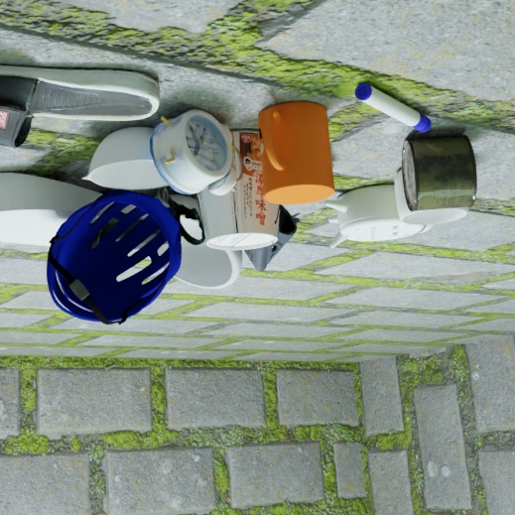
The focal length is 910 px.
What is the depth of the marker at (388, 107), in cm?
100.2
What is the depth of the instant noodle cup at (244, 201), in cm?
110.8
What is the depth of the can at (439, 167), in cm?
111.9
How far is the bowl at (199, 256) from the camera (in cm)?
133.3
